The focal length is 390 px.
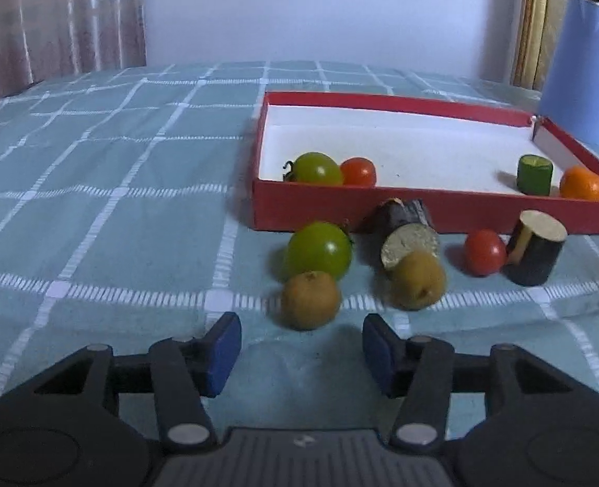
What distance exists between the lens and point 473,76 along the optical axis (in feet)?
3.323

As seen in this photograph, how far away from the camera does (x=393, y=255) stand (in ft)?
0.655

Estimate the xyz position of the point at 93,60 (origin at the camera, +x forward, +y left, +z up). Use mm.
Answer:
(1047, 680, 593)

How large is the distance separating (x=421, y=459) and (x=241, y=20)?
1272 millimetres

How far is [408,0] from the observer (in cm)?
93.1

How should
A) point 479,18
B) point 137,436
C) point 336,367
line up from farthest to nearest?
1. point 479,18
2. point 336,367
3. point 137,436

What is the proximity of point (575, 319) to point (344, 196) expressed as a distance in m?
0.152

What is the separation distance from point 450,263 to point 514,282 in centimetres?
4.2

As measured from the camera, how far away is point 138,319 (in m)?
0.171

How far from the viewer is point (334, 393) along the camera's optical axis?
0.474 ft

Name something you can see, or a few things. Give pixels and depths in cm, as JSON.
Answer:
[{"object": "orange", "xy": [582, 184], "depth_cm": 25.7}, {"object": "small red tomato", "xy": [359, 171], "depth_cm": 25.6}, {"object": "red tray", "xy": [445, 210], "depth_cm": 22.4}, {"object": "teal checked cloth", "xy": [53, 210], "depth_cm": 24.2}, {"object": "green tomato", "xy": [317, 168], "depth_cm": 23.2}]

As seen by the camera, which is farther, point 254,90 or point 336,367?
point 254,90

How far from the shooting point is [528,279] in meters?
0.200

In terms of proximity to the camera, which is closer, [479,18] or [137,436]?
[137,436]

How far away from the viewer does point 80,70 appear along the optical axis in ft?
3.318

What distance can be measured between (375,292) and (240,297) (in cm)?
6.8

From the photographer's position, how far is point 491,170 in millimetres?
321

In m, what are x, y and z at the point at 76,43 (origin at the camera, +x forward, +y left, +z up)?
(0.954, 0.700, 0.615)
